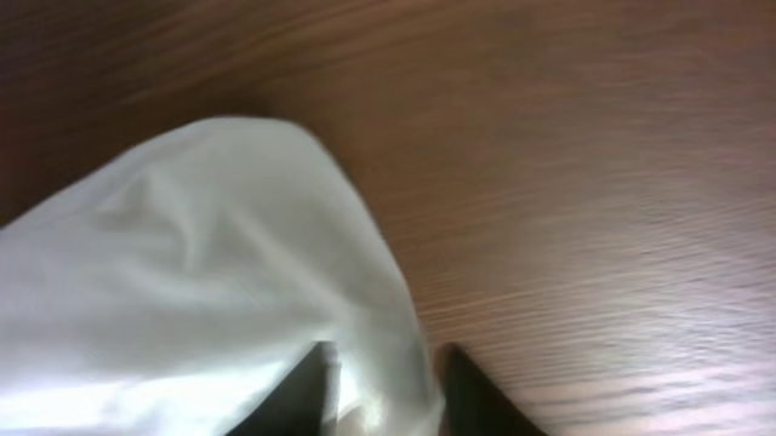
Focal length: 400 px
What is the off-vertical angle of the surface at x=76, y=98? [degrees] 90 degrees.
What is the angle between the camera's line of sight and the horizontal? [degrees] 77 degrees.
